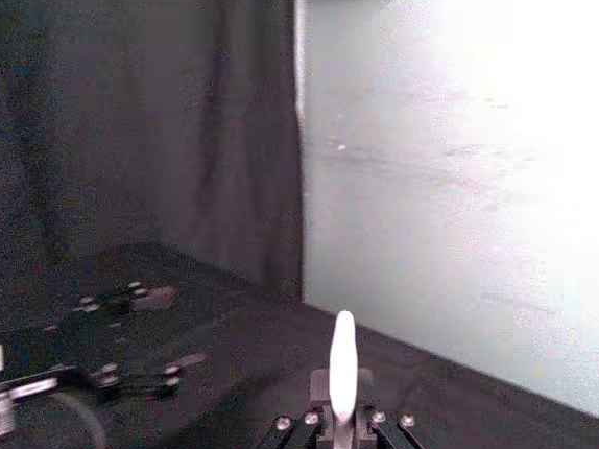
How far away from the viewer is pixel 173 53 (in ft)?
2.39

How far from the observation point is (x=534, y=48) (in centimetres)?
59.7

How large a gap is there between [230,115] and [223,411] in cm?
58.0

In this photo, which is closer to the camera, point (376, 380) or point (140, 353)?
point (376, 380)

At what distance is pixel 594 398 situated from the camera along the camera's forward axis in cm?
67.0

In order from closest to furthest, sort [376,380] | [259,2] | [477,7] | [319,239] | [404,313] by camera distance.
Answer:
[376,380] → [477,7] → [259,2] → [404,313] → [319,239]

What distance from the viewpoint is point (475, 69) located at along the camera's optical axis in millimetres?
654

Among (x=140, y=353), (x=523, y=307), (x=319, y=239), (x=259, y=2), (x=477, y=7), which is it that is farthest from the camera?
(x=319, y=239)

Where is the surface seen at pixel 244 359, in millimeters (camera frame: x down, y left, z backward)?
(157, 63, -476)

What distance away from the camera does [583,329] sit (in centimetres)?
65.3

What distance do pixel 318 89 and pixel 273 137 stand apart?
5.28 inches

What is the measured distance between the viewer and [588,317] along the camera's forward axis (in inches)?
25.39

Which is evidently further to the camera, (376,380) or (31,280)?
(31,280)

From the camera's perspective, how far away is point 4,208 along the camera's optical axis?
25.39 inches

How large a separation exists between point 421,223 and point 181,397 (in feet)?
1.75

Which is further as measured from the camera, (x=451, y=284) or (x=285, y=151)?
(x=285, y=151)

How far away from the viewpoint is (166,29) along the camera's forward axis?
709 millimetres

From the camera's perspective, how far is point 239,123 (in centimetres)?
83.0

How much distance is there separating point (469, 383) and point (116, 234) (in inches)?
25.55

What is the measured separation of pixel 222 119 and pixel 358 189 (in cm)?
30.5

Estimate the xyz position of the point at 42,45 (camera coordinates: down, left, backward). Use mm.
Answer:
(-265, 380, -616)

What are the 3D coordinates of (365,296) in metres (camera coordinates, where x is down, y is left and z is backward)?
(0.158, -0.146, -0.901)

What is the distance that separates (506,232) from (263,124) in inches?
19.82
